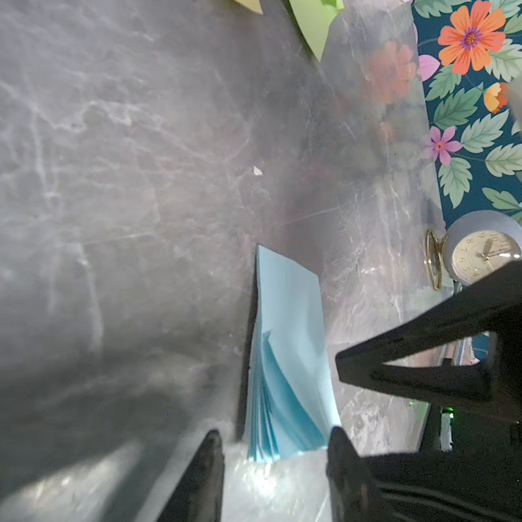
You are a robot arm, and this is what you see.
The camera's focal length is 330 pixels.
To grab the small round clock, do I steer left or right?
Right
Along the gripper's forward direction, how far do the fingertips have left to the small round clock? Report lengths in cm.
Approx. 28.8 cm
